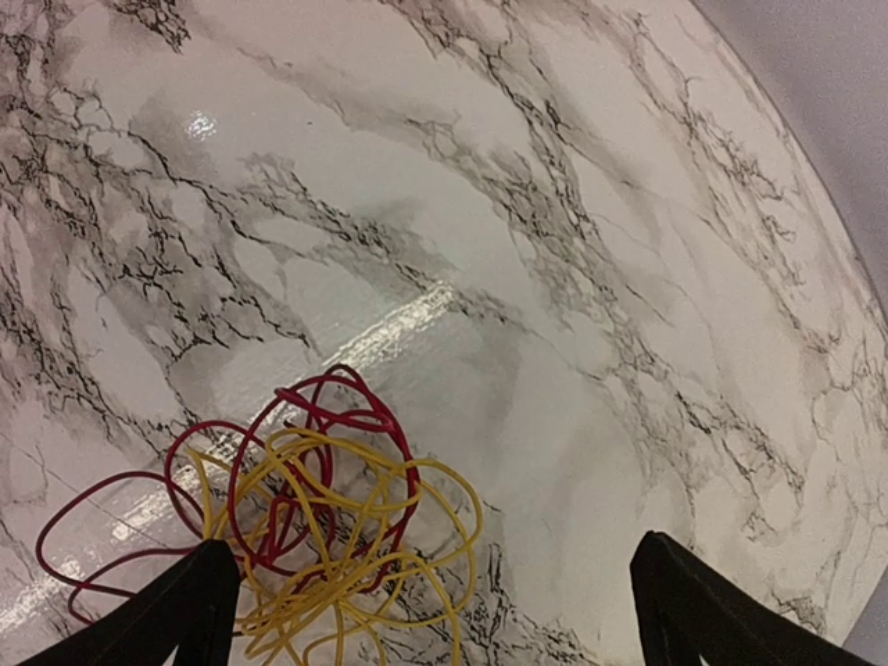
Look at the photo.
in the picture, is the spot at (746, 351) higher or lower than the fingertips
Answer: higher
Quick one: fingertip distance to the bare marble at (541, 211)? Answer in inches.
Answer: 6.0
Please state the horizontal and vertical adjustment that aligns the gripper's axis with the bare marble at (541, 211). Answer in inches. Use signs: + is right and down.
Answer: (1.8, -1.8)
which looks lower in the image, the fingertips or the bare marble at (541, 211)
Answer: the fingertips
